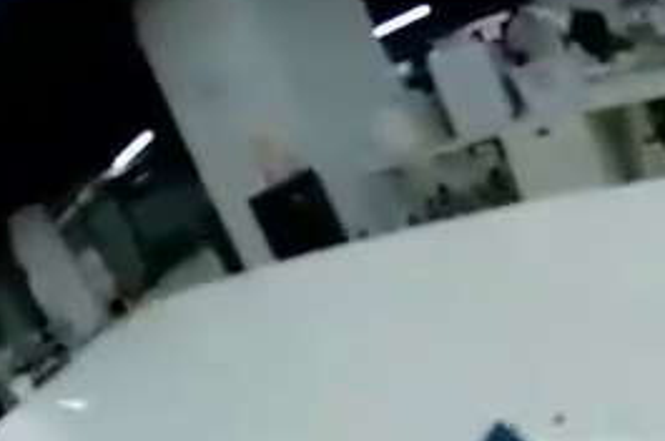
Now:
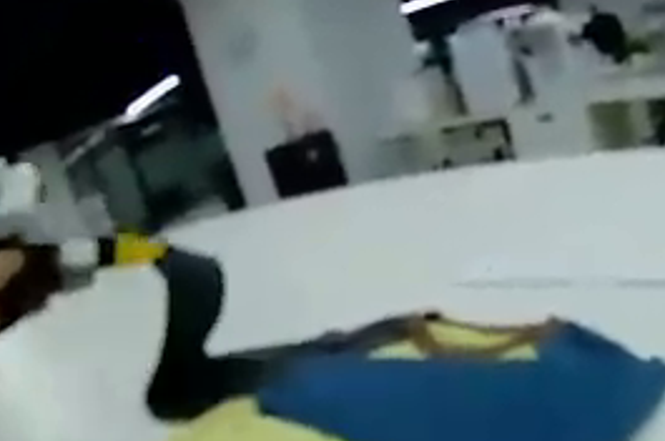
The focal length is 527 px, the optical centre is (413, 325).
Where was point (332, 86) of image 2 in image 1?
[310, 123]
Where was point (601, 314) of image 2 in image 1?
out of view
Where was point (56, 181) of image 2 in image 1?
[50, 243]
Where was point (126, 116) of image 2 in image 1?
[113, 170]
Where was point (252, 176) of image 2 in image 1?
[240, 227]
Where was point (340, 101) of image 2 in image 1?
[320, 138]
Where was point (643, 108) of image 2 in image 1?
[642, 109]
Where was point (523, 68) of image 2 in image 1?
[510, 82]
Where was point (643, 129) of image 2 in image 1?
[643, 129]
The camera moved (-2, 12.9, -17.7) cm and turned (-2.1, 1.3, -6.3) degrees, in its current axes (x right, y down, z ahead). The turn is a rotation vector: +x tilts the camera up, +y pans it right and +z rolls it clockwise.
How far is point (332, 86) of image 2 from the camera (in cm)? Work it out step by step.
Match in image 1: (310, 123)
Lens distortion: too large to triangulate
Depth ~ 271.1 cm
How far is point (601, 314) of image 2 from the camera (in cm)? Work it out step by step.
Match in image 1: out of view, so can't triangulate
Depth ~ 42.7 cm
